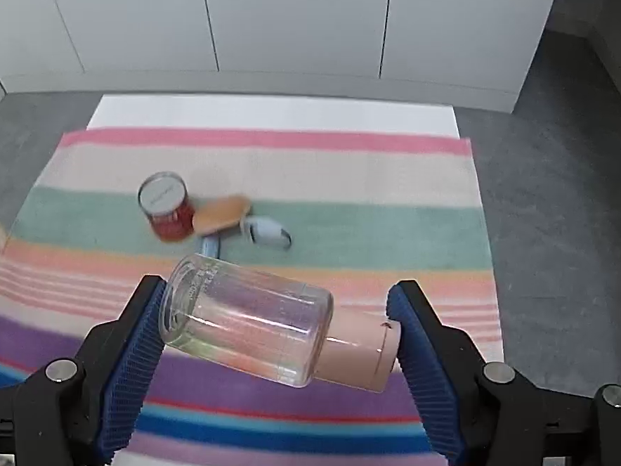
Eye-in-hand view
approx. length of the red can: 8.0 centimetres
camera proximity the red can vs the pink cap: the pink cap
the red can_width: 4.9 centimetres
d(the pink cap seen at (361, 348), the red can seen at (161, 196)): 38.9 centimetres
